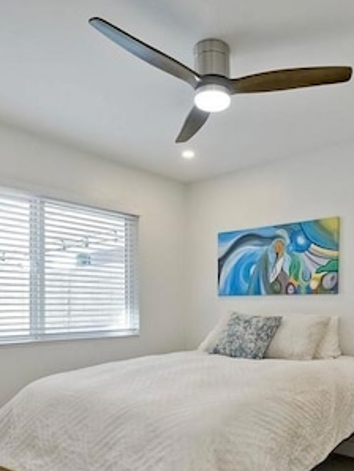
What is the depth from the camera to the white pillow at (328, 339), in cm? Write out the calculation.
Opposite edges: (330, 316), (332, 358)
True size across the line of sight ≈ 32.2 cm
Size in pixels = √((332 - 330)² + (358 - 316)²) = 42 px
Focal length ≈ 450 px
Distance from the camera = focal length × true size / size in pixels = 450 × 32.2 / 42 = 345.0 cm
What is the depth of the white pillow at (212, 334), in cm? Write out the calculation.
Opposite edges: (231, 311), (202, 352)
True size across the line of sight ≈ 42.2 cm
Size in pixels = √((231 - 202)² + (352 - 311)²) = 50 px
Distance from the camera = focal length × true size / size in pixels = 450 × 42.2 / 50 = 379.8 cm
